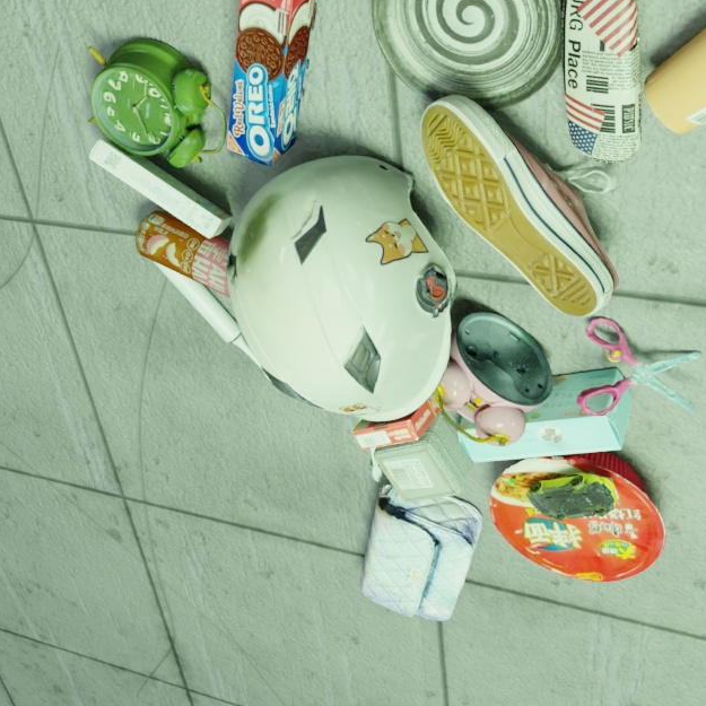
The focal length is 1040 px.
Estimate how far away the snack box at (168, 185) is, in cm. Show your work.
Endpoints: (94, 144), (224, 230)
True size ≈ 17.0 cm
Apparent size = √((224 − 94)² + (230 − 144)²) = 156 px
Depth = focal length × true size / apparent size = 1040 × 17.0 / 156 = 113.3 cm
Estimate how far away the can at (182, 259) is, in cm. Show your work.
Endpoints: (139, 225), (227, 269)
True size ≈ 11.2 cm
Apparent size = √((227 − 139)² + (269 − 225)²) = 98 px
Depth = focal length × true size / apparent size = 1040 × 11.2 / 98 = 118.9 cm
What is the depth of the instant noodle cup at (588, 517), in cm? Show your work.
Endpoints: (492, 519), (662, 519)
True size ≈ 19.3 cm
Apparent size = 662 − 492 = 170 px
Depth = focal length × true size / apparent size = 1040 × 19.3 / 170 = 118.1 cm
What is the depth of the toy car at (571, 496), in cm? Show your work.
Endpoints: (529, 500), (616, 491)
True size ≈ 9.3 cm
Apparent size = √((616 − 529)² + (500 − 491)²) = 87 px
Depth = focal length × true size / apparent size = 1040 × 9.3 / 87 = 111.2 cm
